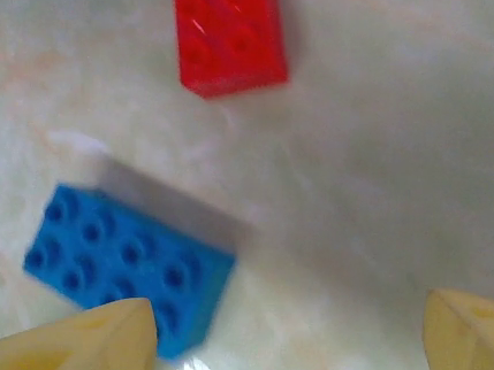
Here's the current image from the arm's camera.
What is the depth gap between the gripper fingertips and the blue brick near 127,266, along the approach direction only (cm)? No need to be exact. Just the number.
4

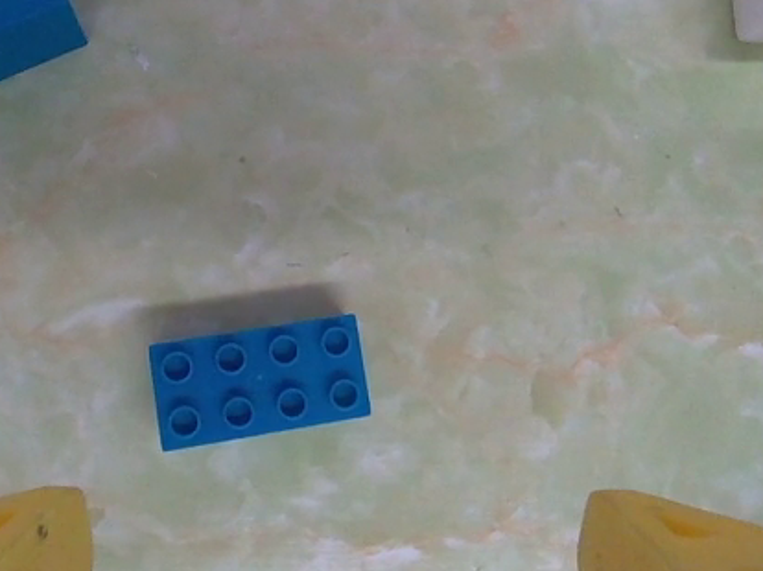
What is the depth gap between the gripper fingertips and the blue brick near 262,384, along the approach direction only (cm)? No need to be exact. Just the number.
10

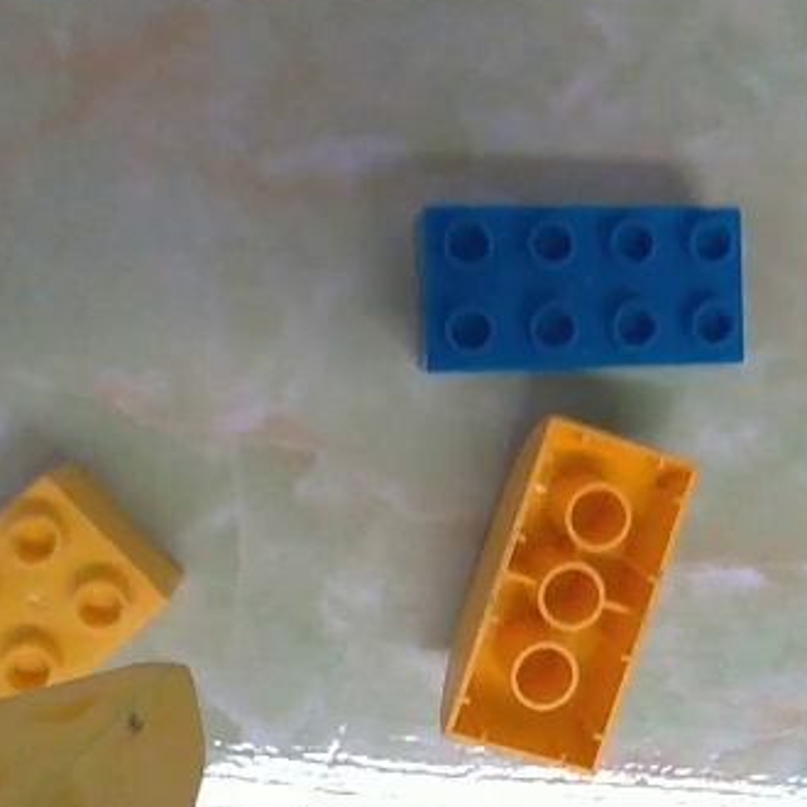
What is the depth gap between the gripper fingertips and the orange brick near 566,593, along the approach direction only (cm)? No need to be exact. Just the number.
8

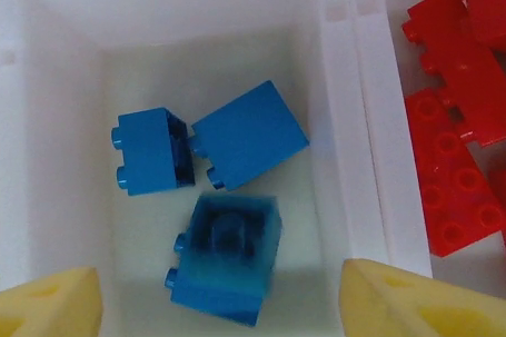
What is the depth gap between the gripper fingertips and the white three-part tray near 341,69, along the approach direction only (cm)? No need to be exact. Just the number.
6

